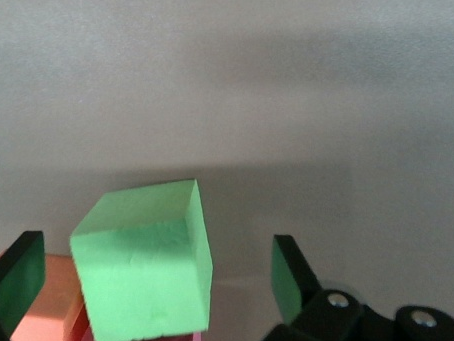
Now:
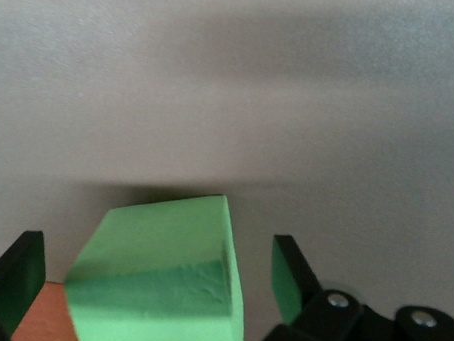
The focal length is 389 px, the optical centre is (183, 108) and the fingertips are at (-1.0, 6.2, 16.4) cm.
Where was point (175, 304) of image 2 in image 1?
[152, 252]
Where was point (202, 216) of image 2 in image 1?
[176, 194]
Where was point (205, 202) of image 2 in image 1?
[180, 184]
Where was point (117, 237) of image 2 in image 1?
[109, 211]
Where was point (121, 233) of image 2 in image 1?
[113, 208]
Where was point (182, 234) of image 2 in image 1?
[160, 205]
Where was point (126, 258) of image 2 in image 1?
[116, 222]
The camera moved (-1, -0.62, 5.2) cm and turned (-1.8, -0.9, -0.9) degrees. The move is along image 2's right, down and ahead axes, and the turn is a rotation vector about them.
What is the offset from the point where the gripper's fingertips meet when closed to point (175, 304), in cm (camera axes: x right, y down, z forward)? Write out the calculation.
In image 1: (152, 252)
Lens distortion: small
Corrected for the turn = (152, 252) rotated by (1.8, 0.9, 0.9) degrees = (156, 238)
Parallax in y = 238 - 304 = -66 px
Pixels from centre = 238 - 108 = 130 px
Depth = (focal length * move down - pixels from centre * move ahead) / parallax = (389 * (-0.62) - 130 * 5.2) / (-66) = (-241.18 - 676) / (-66) = -917.18 / (-66) = 13.9 cm
Right of the camera = (x - centre x) * depth / focal length = (175 - 183) * 13.9 / 389 = -0.3 cm
Down from the camera = (y - centre y) * depth / focal length = (304 - 108) * 13.9 / 389 = 7.0 cm
From the fingertips = (right, down, depth) - fingertips = (-0.3, 7.0, 13.9) - (-1.0, 6.2, 16.4) = (0.7, 0.8, -2.5) cm
Would closing now pinch that exact spot? maybe
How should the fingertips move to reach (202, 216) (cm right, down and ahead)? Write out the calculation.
In image 1: (176, 194)
Lens distortion: small
Corrected for the turn = (176, 194) rotated by (1.8, 0.9, 0.9) degrees = (181, 181)
Parallax in y = 181 - 216 = -35 px
Pixels from centre = 181 - 108 = 73 px
Depth = (focal length * move down - pixels from centre * move ahead) / parallax = (389 * (-0.62) - 73 * 5.2) / (-35) = (-241.18 - 379.6) / (-35) = -620.78 / (-35) = 17.7 cm
Right of the camera = (x - centre x) * depth / focal length = (202 - 183) * 17.7 / 389 = 0.9 cm
Down from the camera = (y - centre y) * depth / focal length = (216 - 108) * 17.7 / 389 = 4.9 cm
From the fingertips = (right, down, depth) - fingertips = (0.9, 4.9, 17.7) - (-1.0, 6.2, 16.4) = (1.9, -1.3, 1.3) cm
Would closing now pinch that exact spot? maybe
